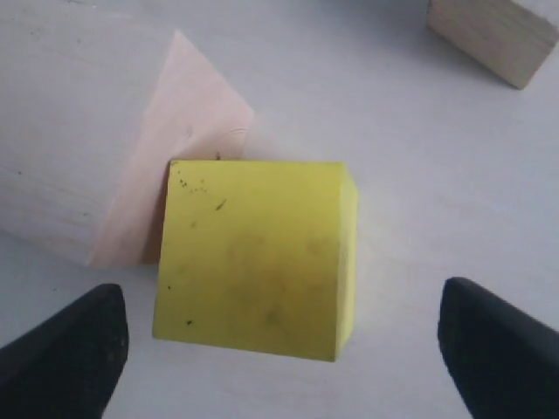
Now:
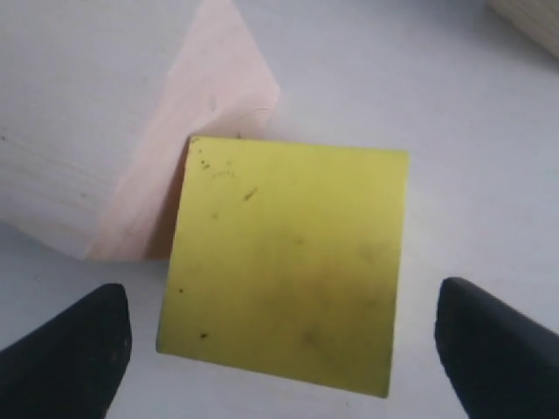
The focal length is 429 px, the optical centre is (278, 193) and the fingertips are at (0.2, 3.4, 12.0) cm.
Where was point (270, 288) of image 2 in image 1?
[239, 280]
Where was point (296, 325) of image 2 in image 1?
[260, 309]
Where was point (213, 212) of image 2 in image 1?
[192, 222]
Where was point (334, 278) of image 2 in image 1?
[288, 269]
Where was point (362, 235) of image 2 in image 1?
[309, 232]
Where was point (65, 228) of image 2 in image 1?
[71, 242]
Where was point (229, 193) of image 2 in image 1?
[203, 205]
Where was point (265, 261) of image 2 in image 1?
[234, 258]
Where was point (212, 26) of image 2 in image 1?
[181, 70]
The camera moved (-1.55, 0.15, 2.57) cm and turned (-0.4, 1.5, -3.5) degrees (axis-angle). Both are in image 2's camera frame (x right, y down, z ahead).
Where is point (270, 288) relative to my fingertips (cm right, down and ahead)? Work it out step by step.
In image 1: (239, 280)
Lens distortion: small
Without the rotation = (239, 280) rotated by (0.4, -1.5, 3.5) degrees = (223, 274)
Parallax in x = 223 − 270 = -47 px
Pixels from centre = 223 − 278 = -55 px
Depth = (focal length × move right − pixels from centre × move ahead) ÷ parallax = (429 × (-1.55) − (-55) × 2.57) ÷ (-47) = (-664.95 − (-141.35)) ÷ (-47) = -523.6 ÷ (-47) = 11.1 cm
Right of the camera = (x − centre x) × depth ÷ focal length = (270 − 278) × 11.1 ÷ 429 = -0.2 cm
Down from the camera = (y − centre y) × depth ÷ focal length = (288 − 193) × 11.1 ÷ 429 = 2.5 cm
From the fingertips = (right, down, depth) − fingertips = (-0.2, 2.5, 11.1) − (0.2, 3.4, 12.0) = (-0.4, -0.9, -0.9) cm
Between the fingers? maybe
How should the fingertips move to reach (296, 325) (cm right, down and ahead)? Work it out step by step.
In image 1: (260, 309)
Lens distortion: small
Without the rotation = (260, 309) rotated by (0.4, -1.5, 3.5) degrees = (242, 304)
Parallax in x = 242 − 296 = -54 px
Pixels from centre = 242 − 278 = -36 px
Depth = (focal length × move right − pixels from centre × move ahead) ÷ parallax = (429 × (-1.55) − (-36) × 2.57) ÷ (-54) = (-664.95 − (-92.52)) ÷ (-54) = -572.43 ÷ (-54) = 10.6 cm
Right of the camera = (x − centre x) × depth ÷ focal length = (296 − 278) × 10.6 ÷ 429 = 0.4 cm
Down from the camera = (y − centre y) × depth ÷ focal length = (325 − 193) × 10.6 ÷ 429 = 3.3 cm
From the fingertips = (right, down, depth) − fingertips = (0.4, 3.3, 10.6) − (0.2, 3.4, 12.0) = (0.2, -0.1, -1.4) cm
Between the fingers? yes
